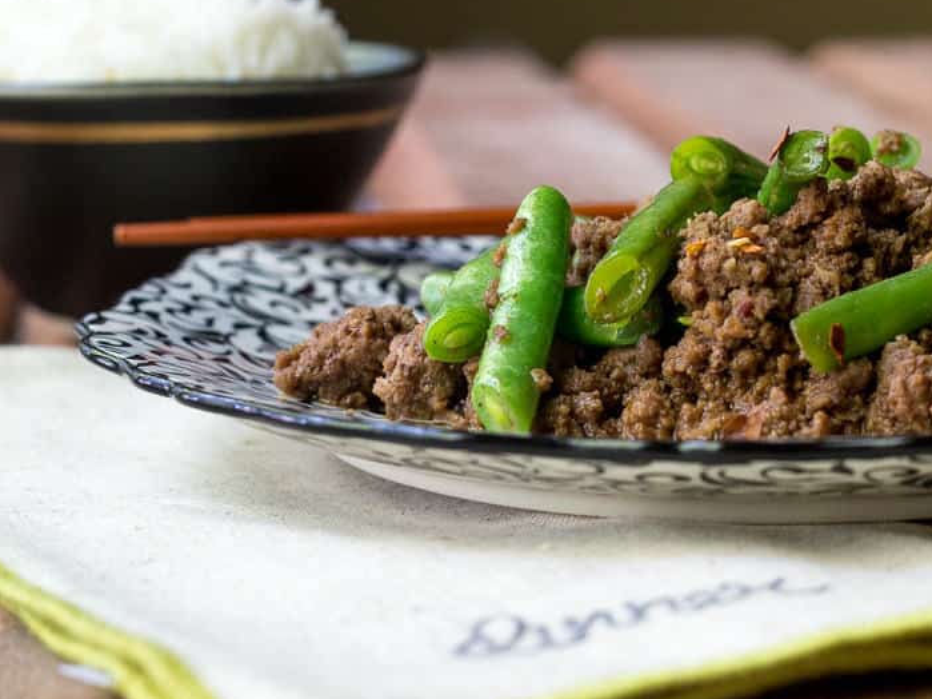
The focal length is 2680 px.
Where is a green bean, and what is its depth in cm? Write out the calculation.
Pixel: (523, 312)
Edge pixels: (499, 430), (550, 187)
Apparent size = √((550 − 499)² + (430 − 187)²) = 248 px
Physical size ≈ 4.4 cm
Distance from the camera = focal length × physical size ÷ apparent size = 2680 × 4.4 ÷ 248 = 47.5 cm
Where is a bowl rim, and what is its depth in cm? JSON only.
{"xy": [80, 91], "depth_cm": 60.8}
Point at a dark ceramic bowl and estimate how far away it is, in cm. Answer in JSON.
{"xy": [135, 159], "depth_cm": 61.9}
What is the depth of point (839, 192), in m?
0.476
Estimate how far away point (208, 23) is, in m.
0.631
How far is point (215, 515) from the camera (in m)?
0.476
